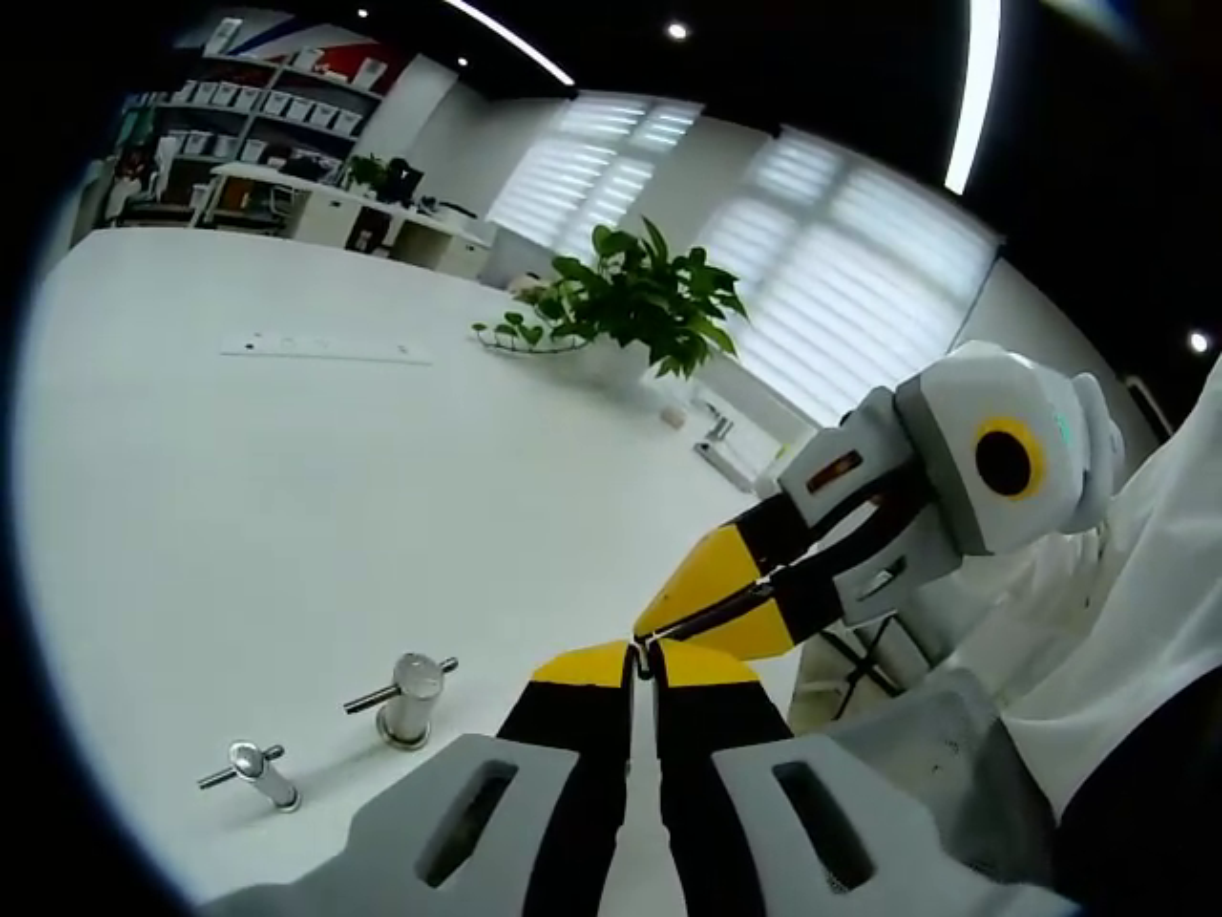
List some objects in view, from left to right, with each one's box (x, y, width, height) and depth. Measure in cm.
- green potted plant: [346, 155, 42, 38], 188.6 cm
- green potted plant: [474, 220, 273, 158], 71.7 cm
- white window blind: [489, 94, 210, 166], 275.9 cm
- white window blind: [703, 132, 294, 294], 197.4 cm

